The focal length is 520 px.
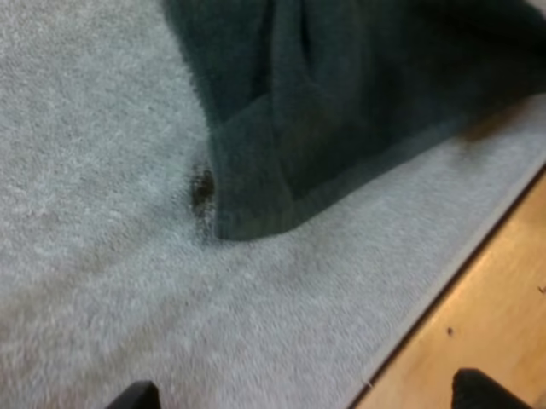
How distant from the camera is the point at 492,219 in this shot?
34.4 cm

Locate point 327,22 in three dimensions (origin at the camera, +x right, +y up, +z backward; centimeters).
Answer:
(2.4, 11.3, -30.9)

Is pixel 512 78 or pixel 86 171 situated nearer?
pixel 86 171

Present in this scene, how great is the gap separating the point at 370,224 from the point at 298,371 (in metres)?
0.093

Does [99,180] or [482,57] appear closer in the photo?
[99,180]

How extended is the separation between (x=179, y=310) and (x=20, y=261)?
75 mm

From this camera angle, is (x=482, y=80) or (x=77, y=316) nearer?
(x=77, y=316)

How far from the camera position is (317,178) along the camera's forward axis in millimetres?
296

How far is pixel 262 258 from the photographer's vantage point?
0.276m

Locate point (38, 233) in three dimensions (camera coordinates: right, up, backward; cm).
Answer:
(-11.2, -0.9, -23.7)

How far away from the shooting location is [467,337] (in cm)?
32.2

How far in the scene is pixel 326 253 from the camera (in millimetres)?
291

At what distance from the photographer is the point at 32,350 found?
0.752ft

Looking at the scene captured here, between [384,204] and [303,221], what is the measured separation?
0.179ft

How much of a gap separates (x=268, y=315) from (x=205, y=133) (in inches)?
4.00

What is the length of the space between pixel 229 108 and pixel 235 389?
0.482 ft

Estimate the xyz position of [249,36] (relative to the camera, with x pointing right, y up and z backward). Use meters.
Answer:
(-0.020, 0.099, -0.291)

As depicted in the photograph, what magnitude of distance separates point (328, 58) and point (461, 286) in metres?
0.163

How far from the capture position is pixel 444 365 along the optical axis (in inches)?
12.32

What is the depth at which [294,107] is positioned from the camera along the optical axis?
11.39 inches

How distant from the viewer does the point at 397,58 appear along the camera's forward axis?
332 millimetres
